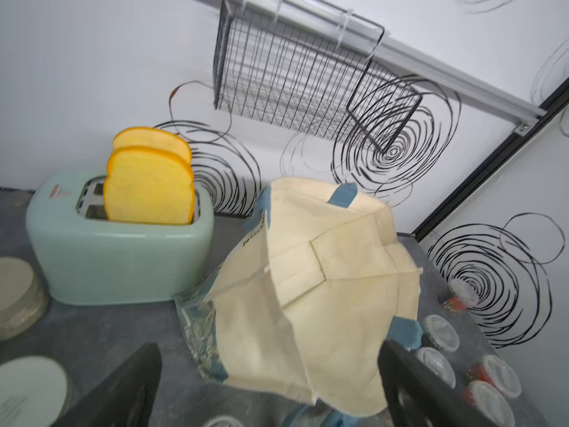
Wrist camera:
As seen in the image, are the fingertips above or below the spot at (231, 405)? Above.
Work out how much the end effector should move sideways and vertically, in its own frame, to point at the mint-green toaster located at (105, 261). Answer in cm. Left: 21.1 cm and down: 10.2 cm.
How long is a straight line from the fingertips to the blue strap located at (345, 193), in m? 0.307 m.
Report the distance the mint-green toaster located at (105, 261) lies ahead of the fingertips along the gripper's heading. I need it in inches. 7.5 in.
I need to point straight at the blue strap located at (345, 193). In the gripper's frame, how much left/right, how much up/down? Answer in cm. Right: 11.9 cm and down: 4.8 cm.
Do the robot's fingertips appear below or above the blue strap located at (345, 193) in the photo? Below.
